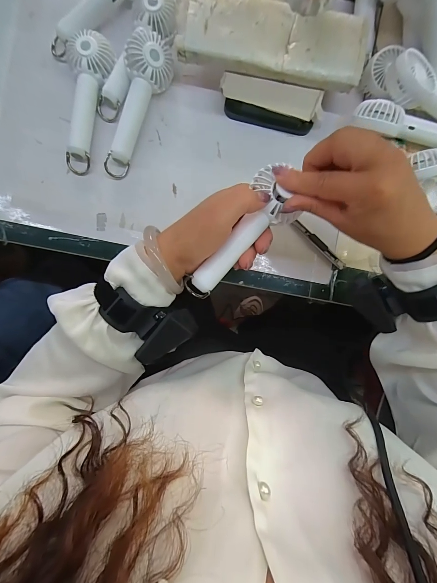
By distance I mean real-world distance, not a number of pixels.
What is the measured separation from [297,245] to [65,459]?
0.325 meters

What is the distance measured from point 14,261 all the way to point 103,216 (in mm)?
806

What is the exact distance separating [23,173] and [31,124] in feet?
0.207

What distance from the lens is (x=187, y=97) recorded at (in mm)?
354

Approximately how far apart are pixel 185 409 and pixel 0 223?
338 mm

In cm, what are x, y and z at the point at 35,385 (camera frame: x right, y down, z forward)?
(-16.9, 8.7, 25.1)

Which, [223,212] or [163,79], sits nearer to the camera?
[223,212]

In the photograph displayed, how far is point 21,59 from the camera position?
346 millimetres

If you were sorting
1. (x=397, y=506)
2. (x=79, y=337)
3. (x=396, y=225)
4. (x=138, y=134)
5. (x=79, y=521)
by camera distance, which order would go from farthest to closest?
1. (x=138, y=134)
2. (x=79, y=337)
3. (x=396, y=225)
4. (x=397, y=506)
5. (x=79, y=521)

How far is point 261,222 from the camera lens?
261 millimetres

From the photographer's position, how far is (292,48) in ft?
1.018

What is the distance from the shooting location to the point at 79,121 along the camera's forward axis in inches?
13.17

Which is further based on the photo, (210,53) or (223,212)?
(210,53)

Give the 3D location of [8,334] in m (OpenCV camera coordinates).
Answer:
(-0.428, 0.087, 0.553)

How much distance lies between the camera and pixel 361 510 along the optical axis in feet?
0.571

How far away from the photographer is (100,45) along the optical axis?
325 millimetres

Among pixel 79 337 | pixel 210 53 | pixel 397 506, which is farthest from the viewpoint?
pixel 210 53

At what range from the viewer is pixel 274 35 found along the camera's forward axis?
1.015ft

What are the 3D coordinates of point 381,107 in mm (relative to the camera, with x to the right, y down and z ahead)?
(187, -210, 311)

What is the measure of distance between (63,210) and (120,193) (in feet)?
0.252

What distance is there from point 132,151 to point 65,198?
4.17 inches

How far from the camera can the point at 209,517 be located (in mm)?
157

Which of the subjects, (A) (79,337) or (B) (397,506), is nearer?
(B) (397,506)
